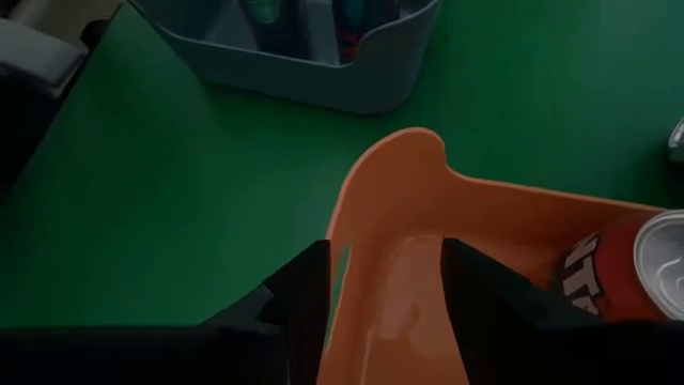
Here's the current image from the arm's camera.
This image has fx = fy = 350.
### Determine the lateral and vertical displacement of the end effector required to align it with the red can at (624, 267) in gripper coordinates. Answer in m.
right: 0.105 m; down: 0.023 m

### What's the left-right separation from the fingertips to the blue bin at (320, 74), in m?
left: 0.031 m

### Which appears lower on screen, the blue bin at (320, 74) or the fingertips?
the fingertips

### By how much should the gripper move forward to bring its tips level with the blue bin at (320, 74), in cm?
19.9 cm

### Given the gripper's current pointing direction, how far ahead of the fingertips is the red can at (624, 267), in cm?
2.8 cm

